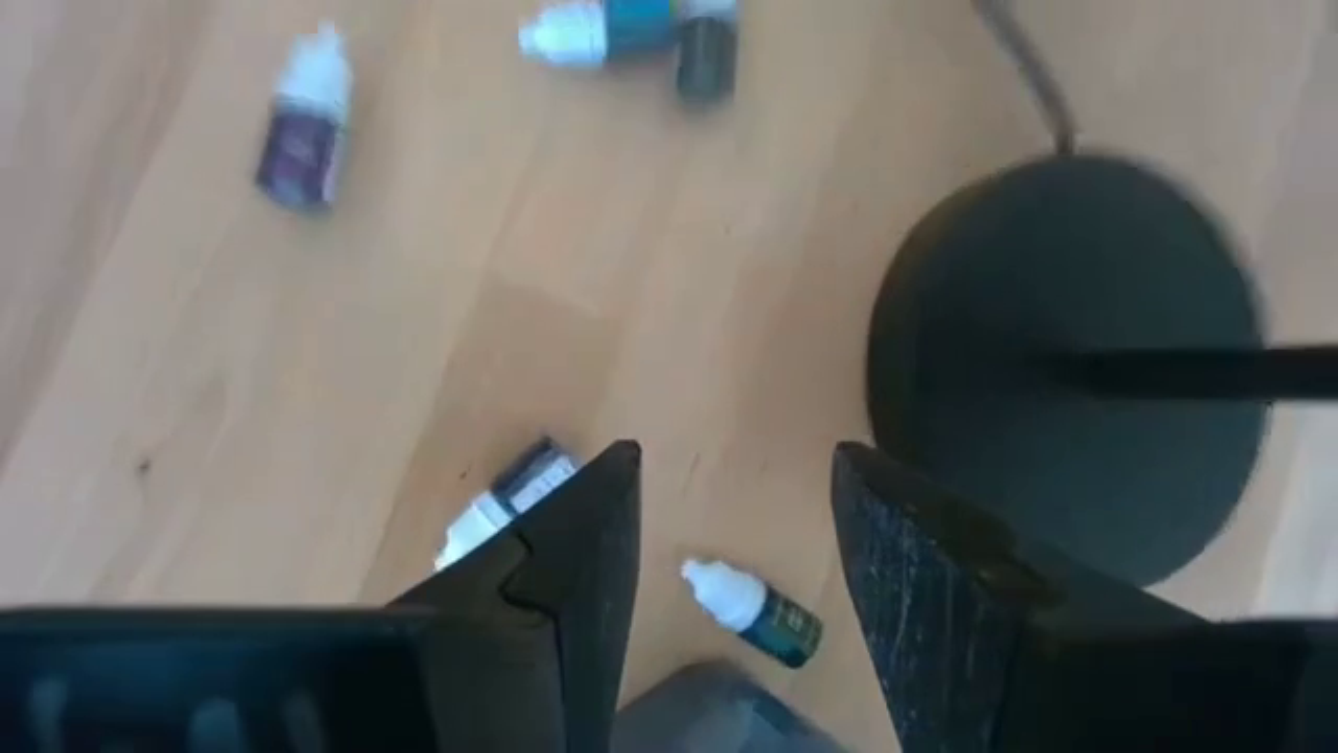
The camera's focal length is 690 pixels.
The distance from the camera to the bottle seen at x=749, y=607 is two hundred eleven millimetres.
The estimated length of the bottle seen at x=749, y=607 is fifty millimetres.
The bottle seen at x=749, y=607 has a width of seventeen millimetres.
